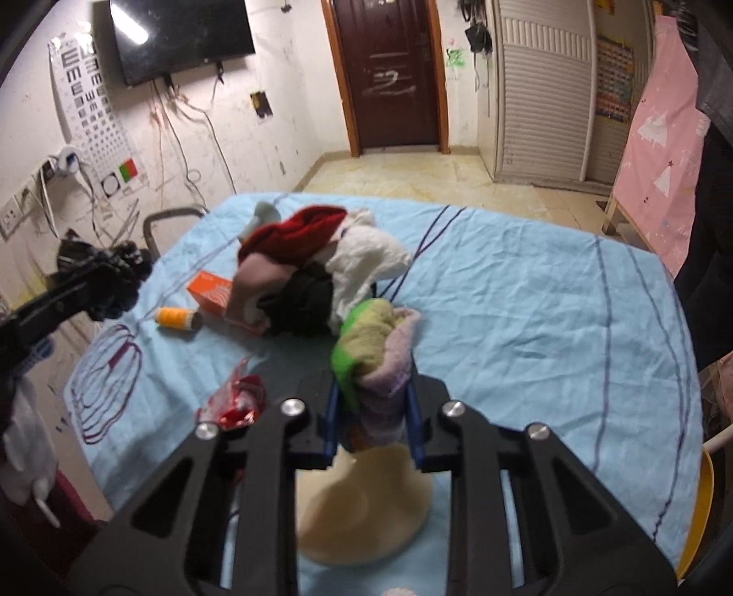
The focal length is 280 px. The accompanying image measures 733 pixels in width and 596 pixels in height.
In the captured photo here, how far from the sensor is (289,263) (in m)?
0.165

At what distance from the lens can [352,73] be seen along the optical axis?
6.461ft

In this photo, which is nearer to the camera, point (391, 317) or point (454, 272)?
point (391, 317)

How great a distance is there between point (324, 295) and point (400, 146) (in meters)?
2.688

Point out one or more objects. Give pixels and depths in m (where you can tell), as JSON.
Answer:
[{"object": "orange thread spool", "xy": [177, 318]}, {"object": "red foil wrapper", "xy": [236, 403], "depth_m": 0.119}, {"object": "orange box", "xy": [213, 293], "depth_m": 0.198}, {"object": "beige dish", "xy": [366, 509], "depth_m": 0.097}]

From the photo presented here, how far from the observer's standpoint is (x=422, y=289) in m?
0.204

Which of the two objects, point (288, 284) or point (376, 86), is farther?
point (376, 86)

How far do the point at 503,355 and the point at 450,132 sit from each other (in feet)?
8.592

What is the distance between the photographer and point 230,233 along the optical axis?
304 mm

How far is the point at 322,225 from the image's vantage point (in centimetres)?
16.8

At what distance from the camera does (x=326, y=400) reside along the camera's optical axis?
2.97 inches

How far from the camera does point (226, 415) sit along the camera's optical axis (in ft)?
0.370

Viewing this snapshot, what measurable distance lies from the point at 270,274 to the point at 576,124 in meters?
2.240

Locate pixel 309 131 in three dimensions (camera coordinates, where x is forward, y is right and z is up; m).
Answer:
(2.244, -0.569, 1.431)

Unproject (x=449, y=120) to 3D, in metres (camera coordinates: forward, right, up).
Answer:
(2.145, 0.691, 1.504)

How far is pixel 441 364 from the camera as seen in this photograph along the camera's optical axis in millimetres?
161

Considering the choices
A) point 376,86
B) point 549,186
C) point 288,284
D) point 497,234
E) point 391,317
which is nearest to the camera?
point 391,317

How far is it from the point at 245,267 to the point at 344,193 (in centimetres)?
196.6
